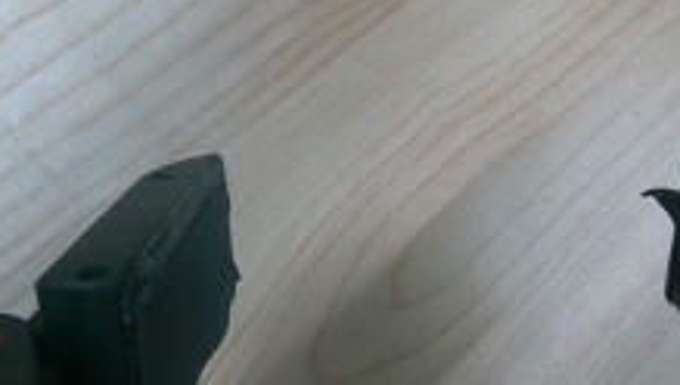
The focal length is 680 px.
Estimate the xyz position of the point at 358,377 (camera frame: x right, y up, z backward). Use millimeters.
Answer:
(4, -37, -133)

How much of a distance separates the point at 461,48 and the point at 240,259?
0.215ft

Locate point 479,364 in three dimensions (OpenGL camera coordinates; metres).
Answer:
(0.029, -0.035, -0.135)

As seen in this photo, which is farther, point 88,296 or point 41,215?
point 41,215

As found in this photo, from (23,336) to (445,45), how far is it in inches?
4.12

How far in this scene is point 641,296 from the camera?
140mm

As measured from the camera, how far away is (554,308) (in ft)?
0.454

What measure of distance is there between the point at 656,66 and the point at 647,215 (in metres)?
0.035

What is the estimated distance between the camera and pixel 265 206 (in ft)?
0.455

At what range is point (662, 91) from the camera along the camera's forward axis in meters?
0.149

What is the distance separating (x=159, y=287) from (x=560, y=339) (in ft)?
0.301

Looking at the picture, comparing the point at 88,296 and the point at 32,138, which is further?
the point at 32,138

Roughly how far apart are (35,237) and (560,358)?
10.7 cm

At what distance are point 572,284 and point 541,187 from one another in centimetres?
2.2

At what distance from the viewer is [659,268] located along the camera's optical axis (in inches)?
5.57

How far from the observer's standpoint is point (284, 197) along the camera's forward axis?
0.139m

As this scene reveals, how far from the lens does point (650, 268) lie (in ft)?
0.464

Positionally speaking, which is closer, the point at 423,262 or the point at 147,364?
the point at 147,364

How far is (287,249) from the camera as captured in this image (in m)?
0.137

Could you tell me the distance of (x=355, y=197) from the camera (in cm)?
14.0

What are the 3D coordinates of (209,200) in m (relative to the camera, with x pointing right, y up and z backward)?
(-0.017, -0.001, -0.093)
